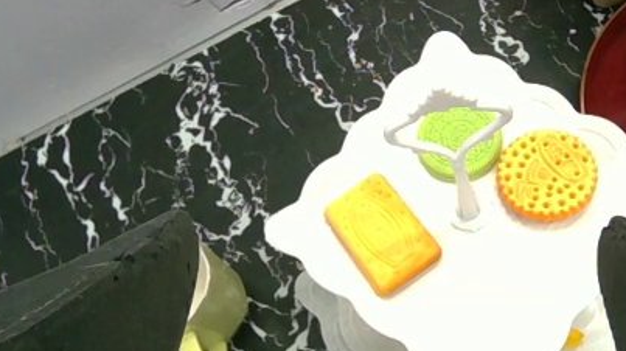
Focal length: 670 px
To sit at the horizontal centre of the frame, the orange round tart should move left.
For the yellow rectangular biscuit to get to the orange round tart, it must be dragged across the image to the right.
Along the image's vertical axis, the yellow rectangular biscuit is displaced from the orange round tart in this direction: down.
